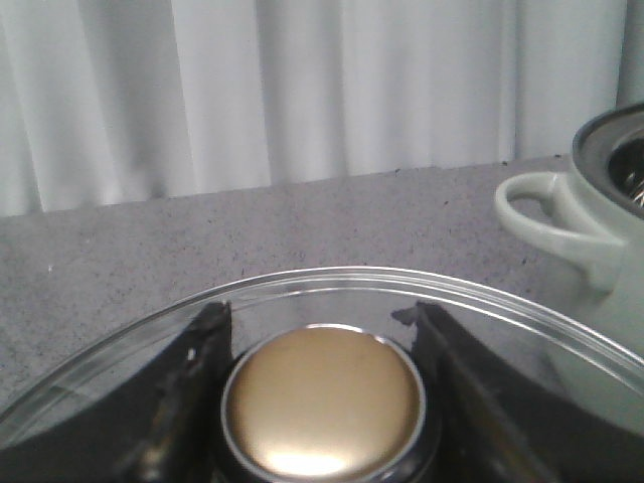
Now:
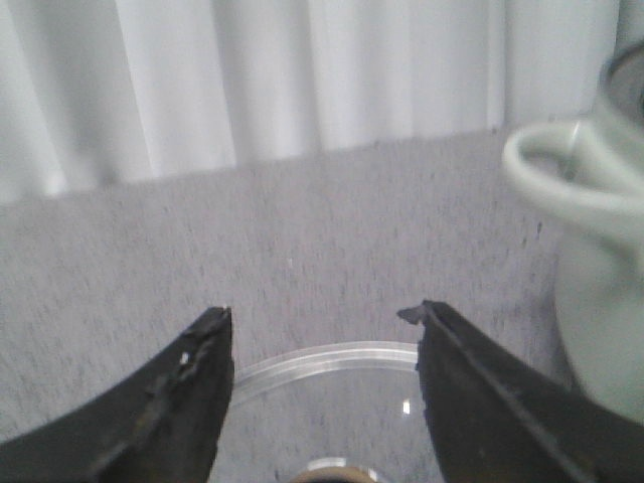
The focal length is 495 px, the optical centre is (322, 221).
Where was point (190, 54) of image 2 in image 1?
[237, 87]
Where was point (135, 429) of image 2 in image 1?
on the gripper
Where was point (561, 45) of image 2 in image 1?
[568, 90]
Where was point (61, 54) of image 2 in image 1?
[127, 83]
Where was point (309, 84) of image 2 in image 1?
[339, 115]
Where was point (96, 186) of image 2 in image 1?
[148, 199]
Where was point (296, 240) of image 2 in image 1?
[324, 253]
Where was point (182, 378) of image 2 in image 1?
on the gripper
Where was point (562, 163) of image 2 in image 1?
[543, 204]
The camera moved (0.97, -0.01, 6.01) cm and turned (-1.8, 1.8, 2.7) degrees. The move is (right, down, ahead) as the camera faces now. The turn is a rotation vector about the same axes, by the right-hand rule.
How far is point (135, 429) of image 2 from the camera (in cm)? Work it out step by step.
In image 1: it moves with the camera, so can't triangulate
Depth ≈ 6.4 cm
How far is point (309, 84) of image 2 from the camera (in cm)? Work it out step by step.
In image 1: (339, 115)
Lens distortion: small
Without the rotation = (339, 115) rotated by (1.8, -1.8, -2.7) degrees = (318, 98)
Disparity in y = 98 - 84 = 14 px
Pixels from centre = 98 - 221 = -123 px
Depth = (focal length * move down - pixels from centre * move ahead) / disparity = (495 * (-0.01) - (-123) * 6.01) / 14 = (-4.95 - (-739.23)) / 14 = 734.28 / 14 = 52.4 cm
